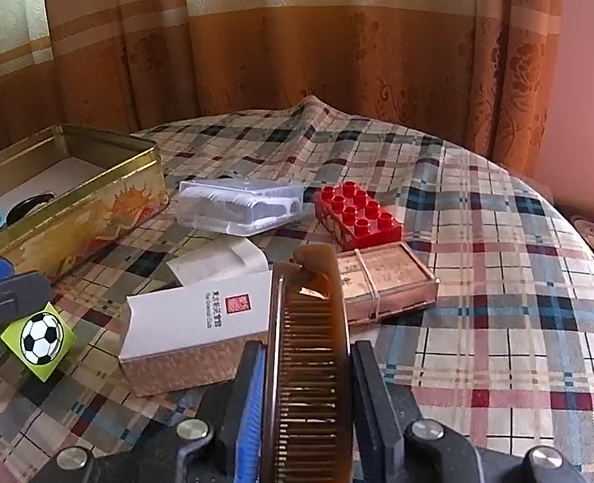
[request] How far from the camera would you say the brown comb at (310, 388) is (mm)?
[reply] 103 mm
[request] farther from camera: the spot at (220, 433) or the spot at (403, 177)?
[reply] the spot at (403, 177)
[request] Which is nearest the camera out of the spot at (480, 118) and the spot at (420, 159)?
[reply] the spot at (420, 159)
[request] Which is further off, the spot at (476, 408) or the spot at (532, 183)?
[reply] the spot at (532, 183)
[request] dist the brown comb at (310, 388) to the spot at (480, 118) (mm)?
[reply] 578 mm
